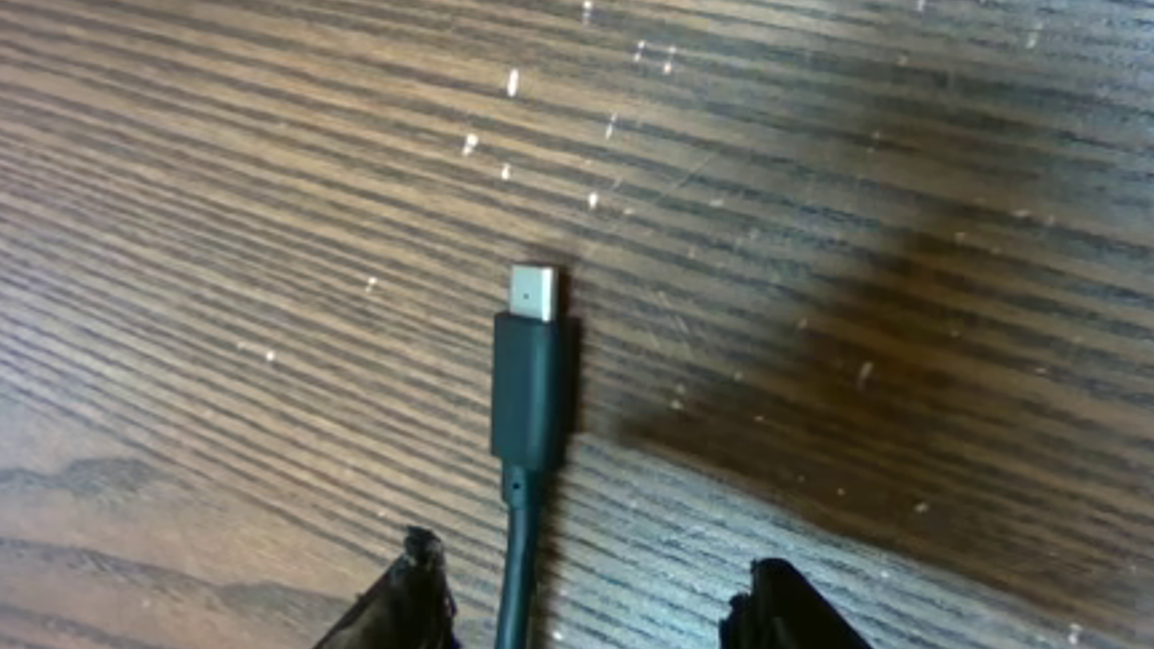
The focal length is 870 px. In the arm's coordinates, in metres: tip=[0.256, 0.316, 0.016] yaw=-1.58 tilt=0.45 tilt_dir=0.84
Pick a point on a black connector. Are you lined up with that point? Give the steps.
Black connector: at (530, 329)
Where the gripper would land: (679, 510)
Gap right in the picture ≈ -0.019 m
Gap up in the picture ≈ 0.025 m
Picture right, in the arm's axes = (cos(yaw), sin(yaw)) = (cos(-1.58), sin(-1.58)) = (-0.009, -1.000)
Picture up, in the arm's axes = (-sin(yaw), cos(yaw)) = (1.000, -0.009)
Move = gap right × picture right + gap up × picture up = -0.019 × (-0.009, -1.000) + 0.025 × (1.000, -0.009) = (0.025, 0.019) m
Target = tip + move = (0.256, 0.316) + (0.025, 0.019) = (0.281, 0.335) m
Distance to move = √(0.025² + 0.019²) = 0.031 m
Lined up (within 0.02 m)? 0.031 ≥ 0.02, so no
